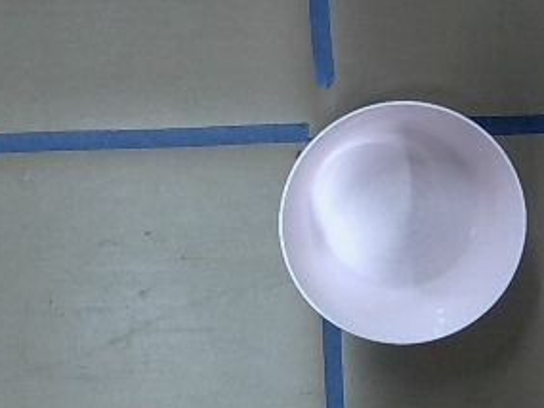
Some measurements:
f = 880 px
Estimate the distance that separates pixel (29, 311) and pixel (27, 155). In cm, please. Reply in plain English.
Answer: The distance separating pixel (29, 311) and pixel (27, 155) is roughly 8.4 cm.
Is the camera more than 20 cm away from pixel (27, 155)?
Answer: yes
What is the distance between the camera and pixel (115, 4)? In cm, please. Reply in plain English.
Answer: From the viewpoint of this photo, pixel (115, 4) is 45.8 cm away.
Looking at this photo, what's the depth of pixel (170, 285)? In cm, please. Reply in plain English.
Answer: Pixel (170, 285) is at a depth of 48.2 cm.
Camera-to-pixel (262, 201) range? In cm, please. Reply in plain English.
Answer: The distance from the camera to pixel (262, 201) is 46.9 cm.
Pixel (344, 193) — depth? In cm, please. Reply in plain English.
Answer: The camera sees pixel (344, 193) at a depth of 46.0 cm.
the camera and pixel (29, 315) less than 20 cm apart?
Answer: no
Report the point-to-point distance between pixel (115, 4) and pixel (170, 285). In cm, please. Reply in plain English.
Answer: The 3D distance between pixel (115, 4) and pixel (170, 285) comes to 14.8 cm.
